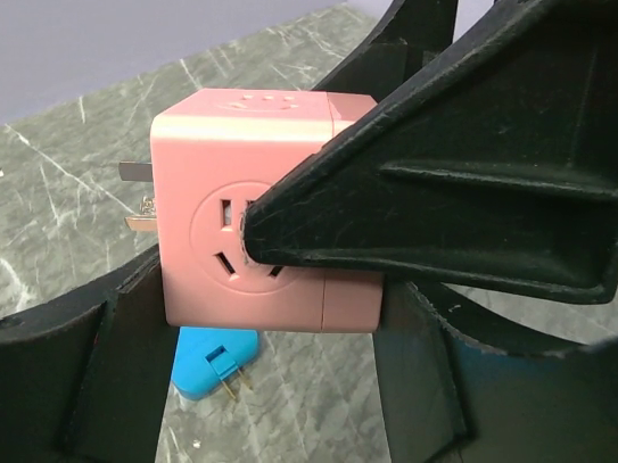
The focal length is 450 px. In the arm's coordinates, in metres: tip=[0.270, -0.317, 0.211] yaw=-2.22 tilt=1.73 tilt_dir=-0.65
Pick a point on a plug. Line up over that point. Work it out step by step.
Plug: at (225, 143)
Spot straight below the gripper: (278, 245)
Error right in the image: about -0.012 m
Error up in the image: about -0.016 m (as if seen from straight overhead; perspective puts the point's pixel above the landing spot)
Image right, in the arm's axes = (cos(yaw), sin(yaw)) = (cos(-2.22), sin(-2.22)) = (-0.605, -0.797)
Image up, in the arm's axes = (-sin(yaw), cos(yaw)) = (0.797, -0.605)
Move = error right * image right + error up * image up = -0.012 * (-0.605, -0.797) + (-0.016) * (0.797, -0.605) = (-0.005, 0.019) m
Target = tip + move = (0.270, -0.317) + (-0.005, 0.019) = (0.265, -0.298) m
Length of the move = sqrt((-0.005)^2 + 0.019^2) = 0.01965 m
Lined up already (within 0.02 m)? 0.01965 < 0.02, so yes
